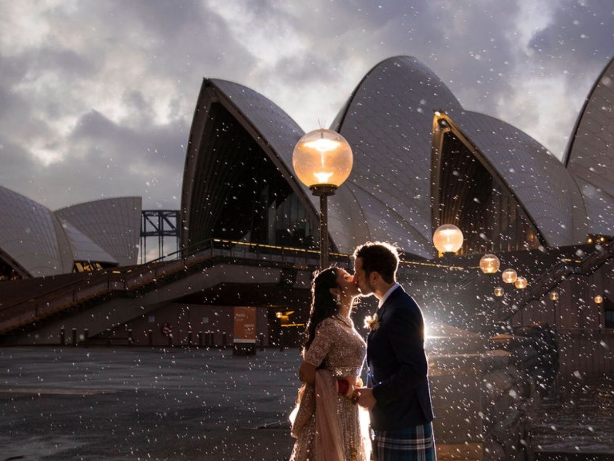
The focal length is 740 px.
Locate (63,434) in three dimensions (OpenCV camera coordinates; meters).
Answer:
(-1.94, 1.62, 5.96)

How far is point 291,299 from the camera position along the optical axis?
30.9 m

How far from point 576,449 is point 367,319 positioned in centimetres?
870

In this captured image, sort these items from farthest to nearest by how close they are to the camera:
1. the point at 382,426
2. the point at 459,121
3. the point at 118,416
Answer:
1. the point at 459,121
2. the point at 118,416
3. the point at 382,426

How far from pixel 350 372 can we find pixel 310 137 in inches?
102

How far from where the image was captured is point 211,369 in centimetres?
1358

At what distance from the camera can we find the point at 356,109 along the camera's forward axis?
4083cm

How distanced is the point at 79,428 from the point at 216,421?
1199 mm

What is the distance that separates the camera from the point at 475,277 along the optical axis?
93.6ft

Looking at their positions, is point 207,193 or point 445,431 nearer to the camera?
point 445,431

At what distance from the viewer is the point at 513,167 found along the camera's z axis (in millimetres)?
38169

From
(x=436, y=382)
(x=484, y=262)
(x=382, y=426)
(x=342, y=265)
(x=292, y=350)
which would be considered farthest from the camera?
(x=342, y=265)

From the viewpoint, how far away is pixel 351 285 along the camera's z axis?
10.5ft

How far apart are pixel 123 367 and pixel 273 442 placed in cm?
850

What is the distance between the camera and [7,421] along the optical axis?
6.56 m

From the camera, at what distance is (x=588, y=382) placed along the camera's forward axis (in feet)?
65.4

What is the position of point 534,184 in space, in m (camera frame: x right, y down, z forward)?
(12.02, -2.42, 38.50)

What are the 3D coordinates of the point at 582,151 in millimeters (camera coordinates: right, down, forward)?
(16251, -4634, 42868)

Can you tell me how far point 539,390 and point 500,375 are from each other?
31.8ft

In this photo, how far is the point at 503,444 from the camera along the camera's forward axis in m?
5.52

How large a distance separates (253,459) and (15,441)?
1913 mm

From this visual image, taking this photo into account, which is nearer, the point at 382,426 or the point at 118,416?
the point at 382,426

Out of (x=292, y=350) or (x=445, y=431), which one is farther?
(x=292, y=350)
